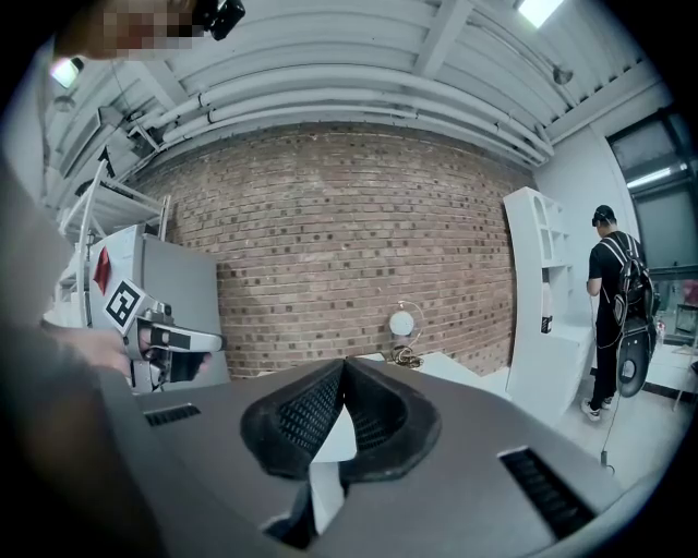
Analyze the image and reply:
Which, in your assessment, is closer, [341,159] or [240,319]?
[240,319]

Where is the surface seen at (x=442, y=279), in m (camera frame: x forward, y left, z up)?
(1.035, -0.652, -0.022)

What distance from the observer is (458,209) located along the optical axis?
1.070 metres

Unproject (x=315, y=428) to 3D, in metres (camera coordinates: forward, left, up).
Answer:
(0.066, 0.016, -0.078)

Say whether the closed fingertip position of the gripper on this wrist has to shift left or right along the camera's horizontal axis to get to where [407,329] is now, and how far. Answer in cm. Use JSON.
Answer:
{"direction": "right", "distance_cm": 33.0}

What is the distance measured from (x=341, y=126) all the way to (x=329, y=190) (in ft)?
1.999

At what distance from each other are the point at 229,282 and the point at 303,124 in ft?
4.247

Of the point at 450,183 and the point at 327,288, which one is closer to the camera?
the point at 327,288

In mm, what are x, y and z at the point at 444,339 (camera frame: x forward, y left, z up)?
(1021, -687, -445)

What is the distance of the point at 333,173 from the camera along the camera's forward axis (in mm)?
997

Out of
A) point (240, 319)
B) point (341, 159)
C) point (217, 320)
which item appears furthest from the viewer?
point (341, 159)

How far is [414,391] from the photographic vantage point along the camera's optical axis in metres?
0.057

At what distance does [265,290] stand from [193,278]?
406 mm

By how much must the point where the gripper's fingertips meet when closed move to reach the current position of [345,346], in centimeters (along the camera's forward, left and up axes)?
(85.8, 0.2, -37.4)

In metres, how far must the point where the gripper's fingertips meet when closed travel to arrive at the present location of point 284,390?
0.055

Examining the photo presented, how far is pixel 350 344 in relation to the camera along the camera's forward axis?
968mm

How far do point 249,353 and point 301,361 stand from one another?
1.137 ft

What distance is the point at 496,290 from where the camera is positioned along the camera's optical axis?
1.078 m

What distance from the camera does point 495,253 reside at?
1089mm

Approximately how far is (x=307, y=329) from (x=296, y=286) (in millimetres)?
270

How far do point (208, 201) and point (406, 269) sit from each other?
4.776ft

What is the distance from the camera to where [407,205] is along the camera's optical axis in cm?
103.2

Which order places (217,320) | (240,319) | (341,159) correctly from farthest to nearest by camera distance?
(341,159) > (240,319) > (217,320)

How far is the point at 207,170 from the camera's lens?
0.918 metres

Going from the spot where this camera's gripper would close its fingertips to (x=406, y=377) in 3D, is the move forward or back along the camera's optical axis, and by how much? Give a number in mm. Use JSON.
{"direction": "back", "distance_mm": 33}

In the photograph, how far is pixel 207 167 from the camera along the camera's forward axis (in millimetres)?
919
